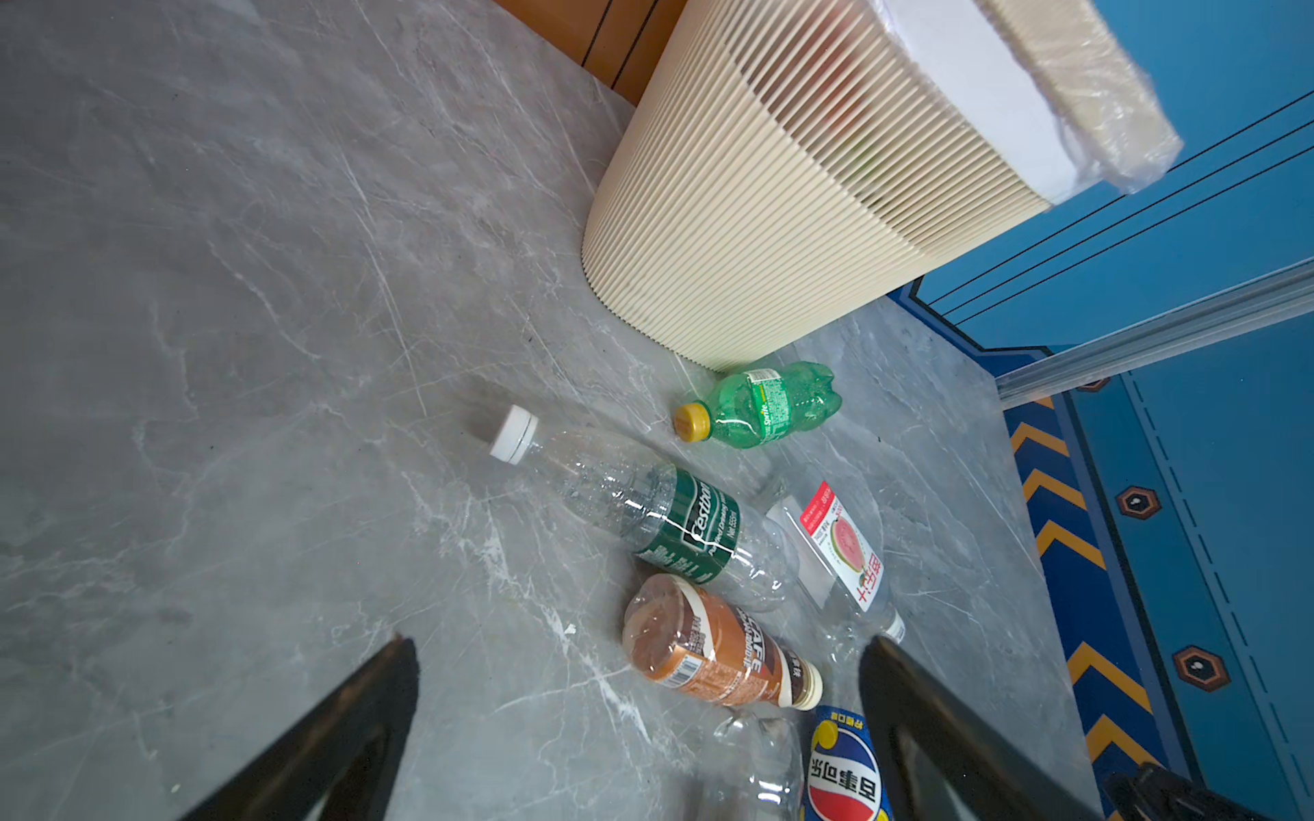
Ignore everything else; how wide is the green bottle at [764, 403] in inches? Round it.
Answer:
~2 inches
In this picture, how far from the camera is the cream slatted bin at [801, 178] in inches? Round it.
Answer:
~10 inches
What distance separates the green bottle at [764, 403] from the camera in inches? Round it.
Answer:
~15 inches
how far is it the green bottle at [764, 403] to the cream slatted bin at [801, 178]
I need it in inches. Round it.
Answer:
~7 inches
